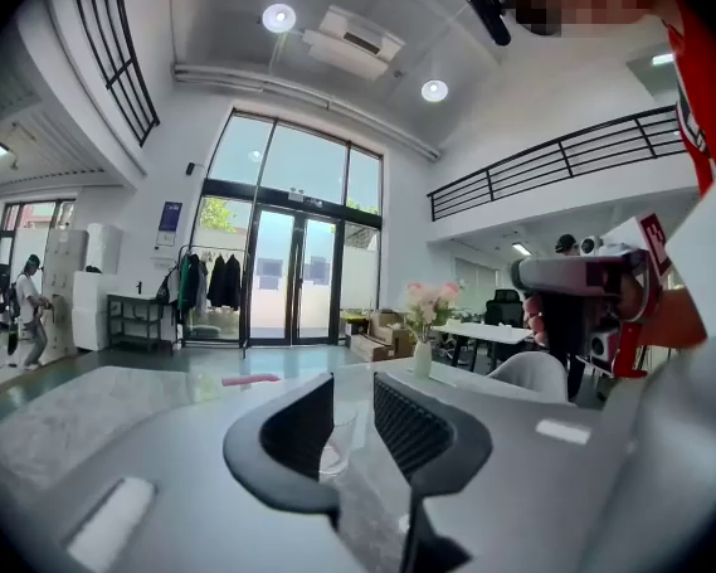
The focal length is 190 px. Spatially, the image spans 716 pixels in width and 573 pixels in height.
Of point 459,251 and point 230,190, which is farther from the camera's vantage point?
point 459,251

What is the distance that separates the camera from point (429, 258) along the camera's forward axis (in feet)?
15.070

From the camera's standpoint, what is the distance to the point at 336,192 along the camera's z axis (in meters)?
3.740

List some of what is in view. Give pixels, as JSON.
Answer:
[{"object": "straw", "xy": [252, 378]}, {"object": "cup", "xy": [335, 432]}]

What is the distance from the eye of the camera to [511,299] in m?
2.059

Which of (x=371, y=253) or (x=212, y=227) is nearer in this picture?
(x=212, y=227)

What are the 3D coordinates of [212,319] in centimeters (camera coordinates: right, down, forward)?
(-245.9, 56.0, 273.4)

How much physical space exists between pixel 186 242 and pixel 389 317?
365.1cm

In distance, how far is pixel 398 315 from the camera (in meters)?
3.658

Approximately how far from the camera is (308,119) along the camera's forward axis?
10.299 ft

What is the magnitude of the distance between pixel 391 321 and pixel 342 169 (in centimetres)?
345.5

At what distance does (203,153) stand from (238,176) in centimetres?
75.1

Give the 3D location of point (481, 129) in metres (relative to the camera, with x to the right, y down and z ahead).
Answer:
(2.859, -3.663, 3.147)

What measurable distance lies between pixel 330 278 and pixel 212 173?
115.60 inches

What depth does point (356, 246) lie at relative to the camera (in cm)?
394.5

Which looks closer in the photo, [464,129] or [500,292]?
[500,292]

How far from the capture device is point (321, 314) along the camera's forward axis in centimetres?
357.9

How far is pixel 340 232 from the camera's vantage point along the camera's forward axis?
12.223 feet
